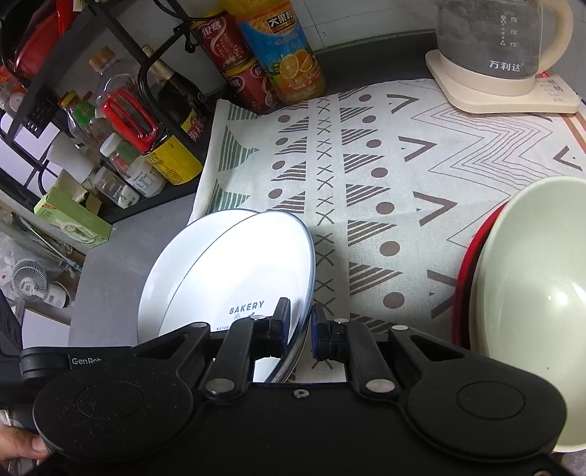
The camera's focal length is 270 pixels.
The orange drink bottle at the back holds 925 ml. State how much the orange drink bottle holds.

The orange drink bottle holds 925 ml.

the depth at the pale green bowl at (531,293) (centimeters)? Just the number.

15.2

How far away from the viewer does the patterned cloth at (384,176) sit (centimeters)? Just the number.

26.6

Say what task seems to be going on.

Picking up or stacking white dishes

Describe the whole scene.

A black gripper is holding a white oval dish with lettering on it, with another white dish close behind. Nested bowls stand at the right and a glass jug or kettle is at the back right. A black rack of bottles is on the left, with red cans and an orange drink bottle at the back.

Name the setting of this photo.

A kitchen counter

